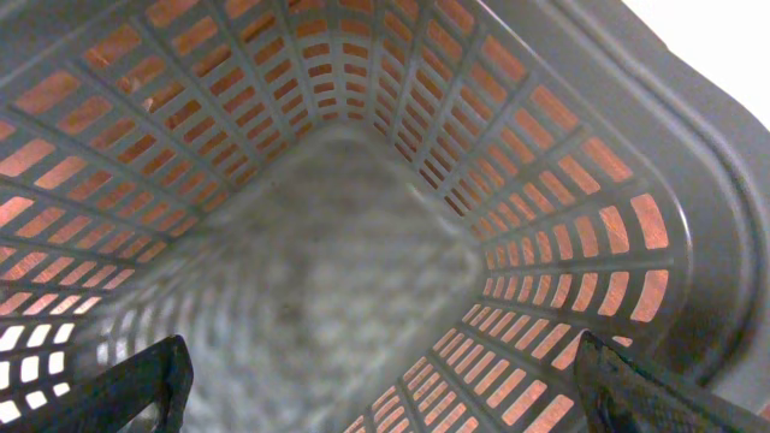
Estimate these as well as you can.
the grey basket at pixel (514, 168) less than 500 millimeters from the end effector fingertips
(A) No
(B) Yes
(B) Yes
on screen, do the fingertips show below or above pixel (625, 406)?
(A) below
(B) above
(B) above
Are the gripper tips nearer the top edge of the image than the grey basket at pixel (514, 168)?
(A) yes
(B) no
(B) no
